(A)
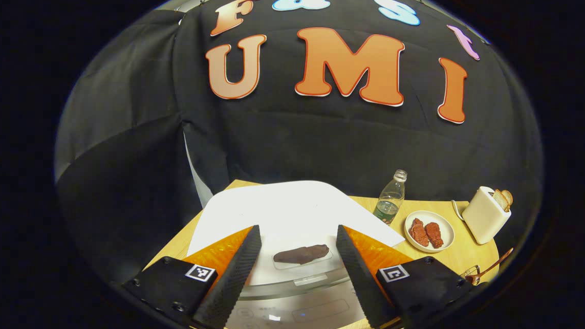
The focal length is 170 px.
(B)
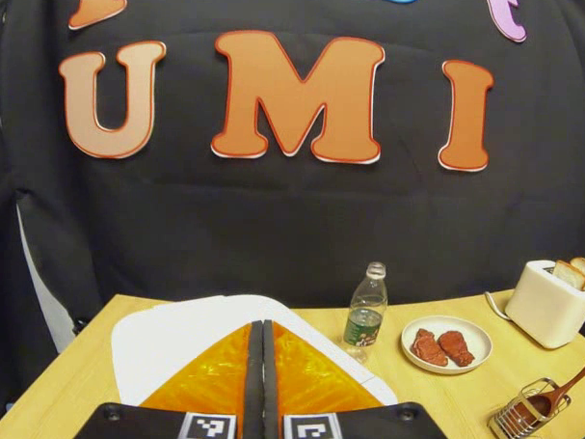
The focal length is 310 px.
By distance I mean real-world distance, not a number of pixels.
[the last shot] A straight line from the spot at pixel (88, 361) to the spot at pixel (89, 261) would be 50 cm long.
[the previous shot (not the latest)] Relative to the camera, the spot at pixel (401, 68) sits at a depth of 35 cm.
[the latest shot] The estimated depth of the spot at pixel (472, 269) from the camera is 74 cm.
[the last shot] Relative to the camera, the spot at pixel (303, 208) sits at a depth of 68 cm.
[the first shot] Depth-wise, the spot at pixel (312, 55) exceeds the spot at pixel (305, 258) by 29 cm.
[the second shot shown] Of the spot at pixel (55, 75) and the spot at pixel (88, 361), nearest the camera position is the spot at pixel (88, 361).
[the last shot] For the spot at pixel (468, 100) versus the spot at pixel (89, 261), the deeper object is the spot at pixel (89, 261).
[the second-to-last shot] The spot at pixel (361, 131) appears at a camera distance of 51 cm.
